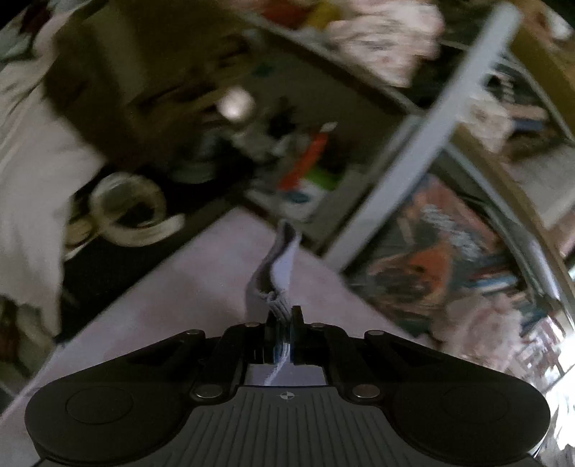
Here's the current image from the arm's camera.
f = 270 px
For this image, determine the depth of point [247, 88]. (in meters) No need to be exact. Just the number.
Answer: 0.55
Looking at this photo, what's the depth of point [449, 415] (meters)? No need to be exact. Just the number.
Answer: 0.04
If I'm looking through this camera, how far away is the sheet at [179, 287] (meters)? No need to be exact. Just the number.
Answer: 0.25
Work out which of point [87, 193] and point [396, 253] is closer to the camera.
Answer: point [87, 193]
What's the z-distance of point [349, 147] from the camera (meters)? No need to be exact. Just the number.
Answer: 0.56
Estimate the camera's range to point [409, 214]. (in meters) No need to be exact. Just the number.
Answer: 0.38
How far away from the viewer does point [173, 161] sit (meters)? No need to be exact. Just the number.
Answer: 0.27
